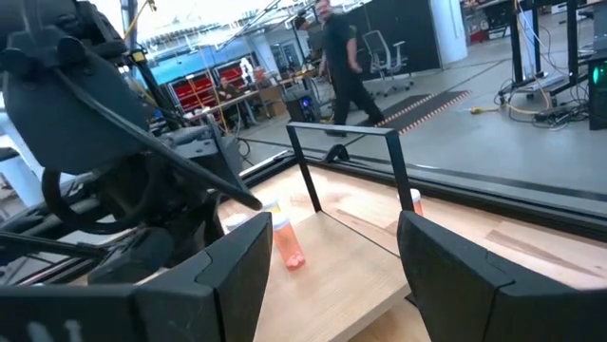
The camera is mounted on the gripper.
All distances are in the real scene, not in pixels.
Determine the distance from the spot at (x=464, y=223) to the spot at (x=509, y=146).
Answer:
~2109 mm
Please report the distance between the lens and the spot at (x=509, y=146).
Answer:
~2107 mm
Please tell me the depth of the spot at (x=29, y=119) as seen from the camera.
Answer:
~163 mm
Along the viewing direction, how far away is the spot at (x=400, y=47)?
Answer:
~4509 mm
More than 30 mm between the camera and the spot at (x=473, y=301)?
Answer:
yes
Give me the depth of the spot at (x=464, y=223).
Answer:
~406 mm
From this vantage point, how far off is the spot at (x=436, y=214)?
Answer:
~446 mm
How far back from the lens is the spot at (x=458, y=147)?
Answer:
~2375 mm
